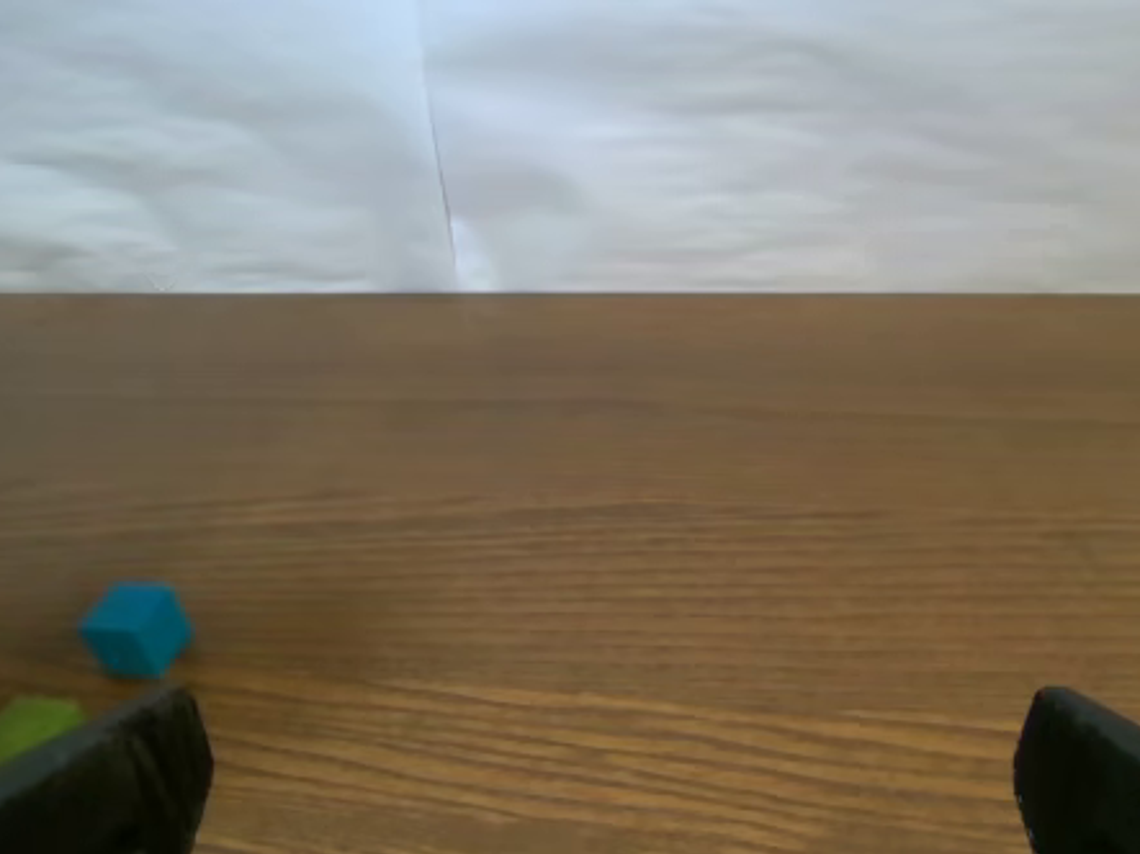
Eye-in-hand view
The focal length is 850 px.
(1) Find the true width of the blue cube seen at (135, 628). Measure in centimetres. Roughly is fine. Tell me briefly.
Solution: About 4 centimetres, judging by the image.
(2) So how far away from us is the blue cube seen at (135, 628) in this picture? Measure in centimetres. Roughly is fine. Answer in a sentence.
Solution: The depth is 33 centimetres.
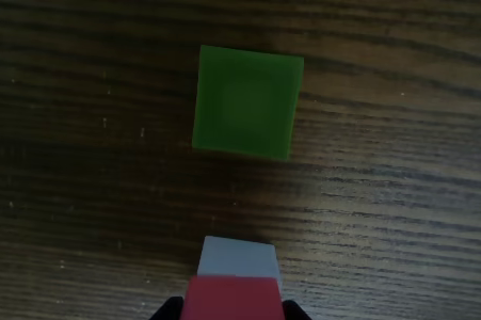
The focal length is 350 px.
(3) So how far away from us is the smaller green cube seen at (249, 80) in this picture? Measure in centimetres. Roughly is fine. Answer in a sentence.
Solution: The depth is 9 centimetres.
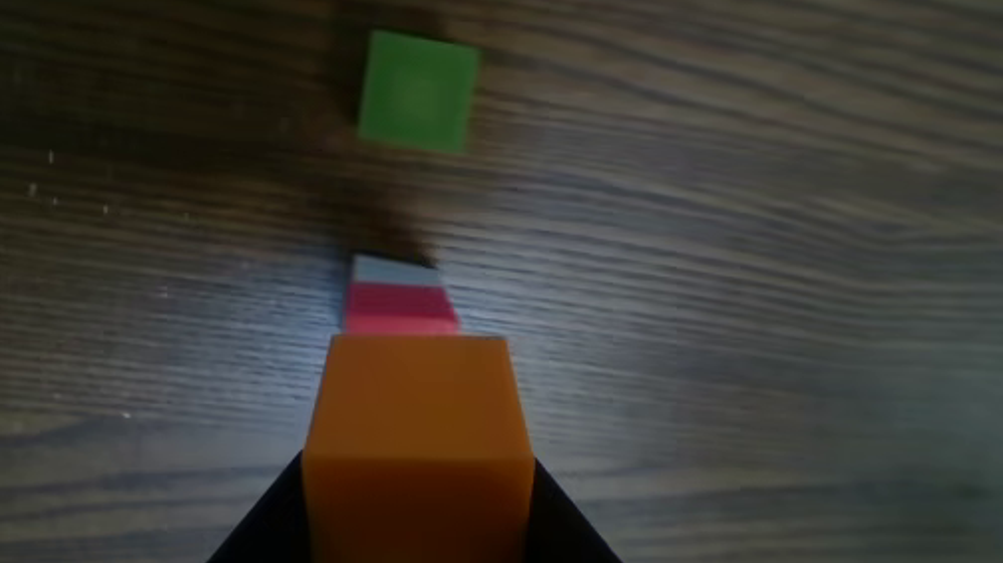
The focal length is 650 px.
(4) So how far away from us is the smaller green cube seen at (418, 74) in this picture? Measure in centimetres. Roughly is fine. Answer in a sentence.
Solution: The depth is 15 centimetres.
